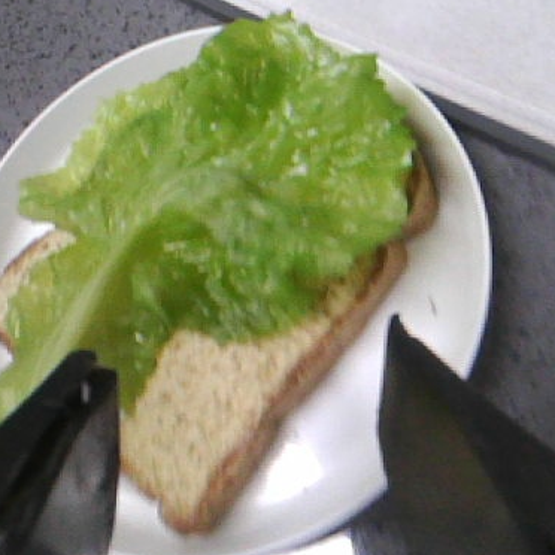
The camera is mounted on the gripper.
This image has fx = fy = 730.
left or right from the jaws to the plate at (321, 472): right
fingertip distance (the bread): 0.10 meters
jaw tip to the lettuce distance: 0.10 meters
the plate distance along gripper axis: 0.07 meters
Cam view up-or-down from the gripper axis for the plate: down
